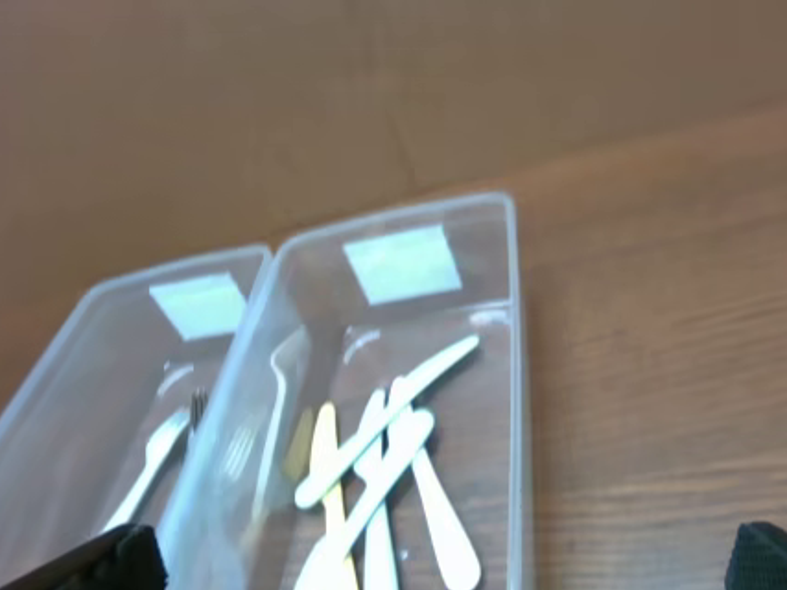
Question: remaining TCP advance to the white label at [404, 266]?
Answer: 38.0 cm

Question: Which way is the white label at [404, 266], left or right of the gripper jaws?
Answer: left

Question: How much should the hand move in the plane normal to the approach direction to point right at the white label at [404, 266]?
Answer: left: 3.0 cm / down: 8.0 cm

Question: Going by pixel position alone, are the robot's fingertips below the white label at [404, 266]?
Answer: yes

